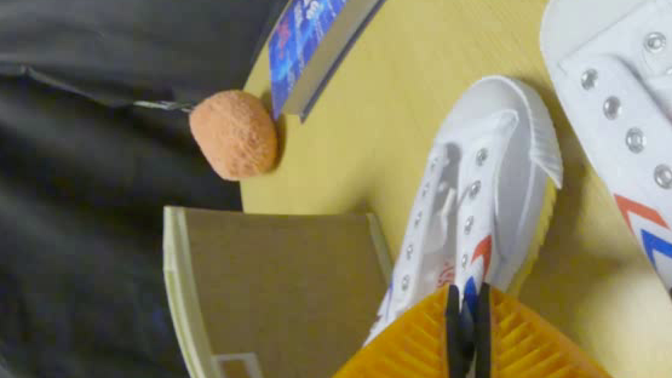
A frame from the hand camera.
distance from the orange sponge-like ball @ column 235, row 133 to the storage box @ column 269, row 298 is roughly 0.34 meters
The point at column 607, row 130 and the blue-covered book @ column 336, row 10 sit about 0.34 meters from each other.
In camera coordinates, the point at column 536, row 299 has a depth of 0.21 meters.
